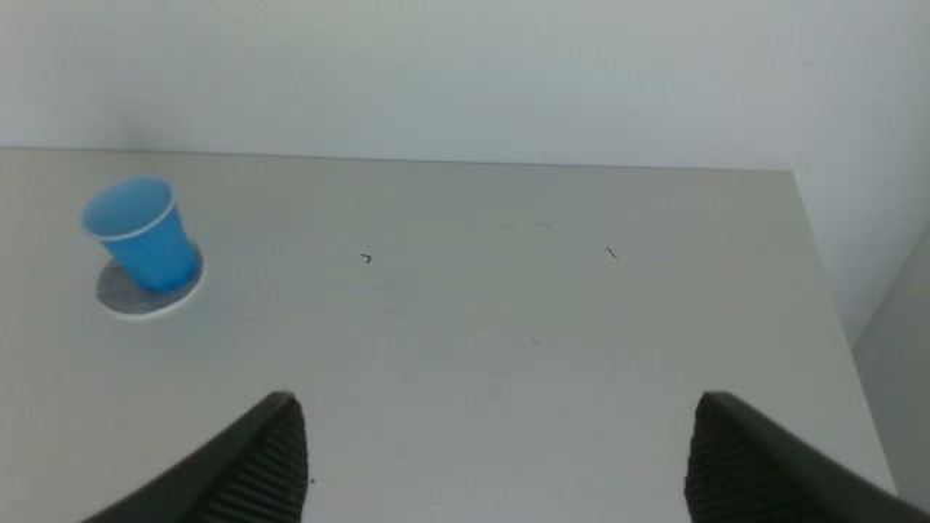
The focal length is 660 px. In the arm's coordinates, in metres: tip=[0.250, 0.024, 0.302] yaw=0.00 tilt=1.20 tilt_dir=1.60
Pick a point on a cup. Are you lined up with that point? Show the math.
Cup: pixel (143, 234)
Where the gripper would land if lowered vertically: below the image
Error right in the image: about -0.260 m
Error up in the image: about 0.311 m
Image right, in the arm's axes = (cos(yaw), sin(yaw)) = (cos(0.00), sin(0.00)) = (1.000, 0.000)
Image up, in the arm's axes = (-sin(yaw), cos(yaw)) = (0.000, 1.000)
Move = error right * image right + error up * image up = -0.260 * (1.000, 0.000) + 0.311 * (0.000, 1.000) = (-0.260, 0.311) m
Goal = tip + move = (0.250, 0.024) + (-0.260, 0.311) = (-0.010, 0.335) m
Length of the move = sqrt((-0.260)^2 + 0.311^2) = 0.405 m
Lined up (within 0.02 m)? 0.405 >= 0.02, so no
